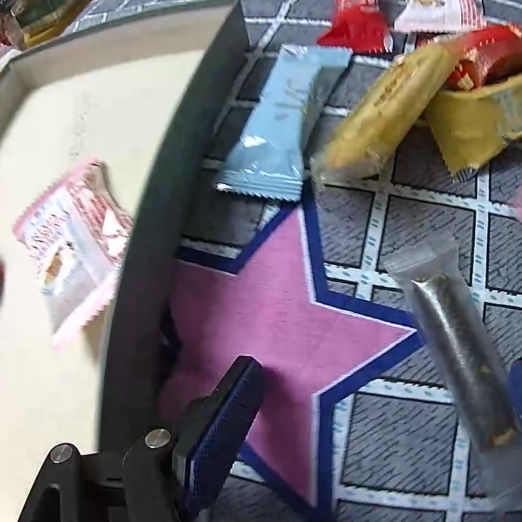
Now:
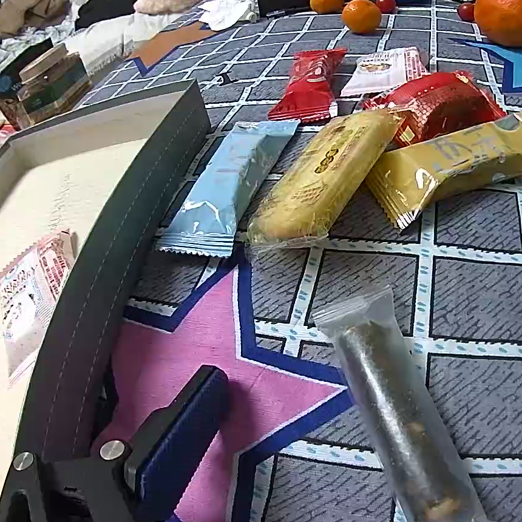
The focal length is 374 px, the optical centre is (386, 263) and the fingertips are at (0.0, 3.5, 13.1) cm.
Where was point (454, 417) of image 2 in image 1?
[503, 360]
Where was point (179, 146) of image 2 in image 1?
[225, 71]
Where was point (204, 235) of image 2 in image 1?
[269, 176]
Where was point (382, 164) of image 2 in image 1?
[444, 112]
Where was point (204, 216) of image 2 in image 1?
[267, 155]
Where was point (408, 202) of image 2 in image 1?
[468, 156]
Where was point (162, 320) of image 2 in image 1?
[225, 262]
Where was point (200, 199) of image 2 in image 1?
[260, 137]
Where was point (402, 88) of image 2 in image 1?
[464, 36]
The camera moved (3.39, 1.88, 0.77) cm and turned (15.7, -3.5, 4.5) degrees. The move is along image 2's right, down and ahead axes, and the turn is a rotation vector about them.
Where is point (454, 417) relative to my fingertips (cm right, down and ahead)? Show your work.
In image 1: (503, 360)
Lens distortion: significant, but it mostly cancels in the depth
With the camera's turn undone = (503, 360) rotated by (-15.7, 3.5, -4.5) degrees = (557, 472)
Parallax in x = 557 - 454 = 103 px
Pixels from centre = 557 - 386 = 171 px
Depth = (focal length * move right - pixels from centre * move ahead) / parallax = (374 * 3.39 - 171 * 0.77) / 103 = (1267.86 - 131.67) / 103 = 1136.19 / 103 = 11.0 cm
Right of the camera: about 2.2 cm
Down from the camera: about 4.9 cm
From the fingertips = (right, down, depth) - fingertips = (2.2, 4.9, 11.0) - (0.0, 3.5, 13.1) = (2.2, 1.4, -2.1) cm
Between the fingers? maybe
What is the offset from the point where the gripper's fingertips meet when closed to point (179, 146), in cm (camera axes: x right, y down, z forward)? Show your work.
In image 1: (225, 71)
Lens distortion: too large to triangulate
Depth: about 16.7 cm
Right of the camera: about -10.8 cm
Down from the camera: about -6.1 cm
From the fingertips = (right, down, depth) - fingertips = (-10.8, -6.1, 16.7) - (0.0, 3.5, 13.1) = (-10.8, -9.6, 3.6) cm
Between the fingers? no
